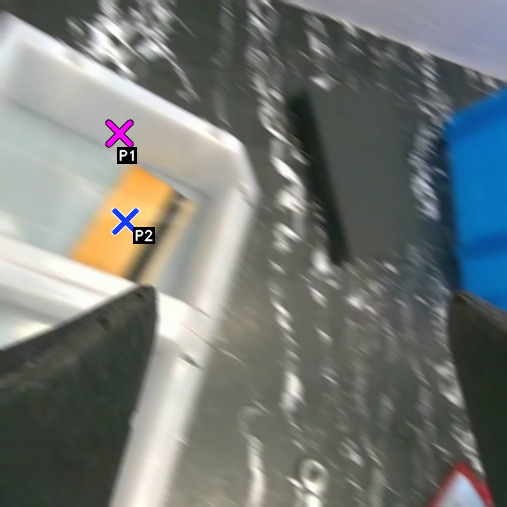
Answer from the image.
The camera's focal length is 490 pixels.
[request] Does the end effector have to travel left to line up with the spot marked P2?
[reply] Yes.
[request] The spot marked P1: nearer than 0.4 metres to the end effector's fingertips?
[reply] Yes.
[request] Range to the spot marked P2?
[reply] Approximately 0.342 metres.
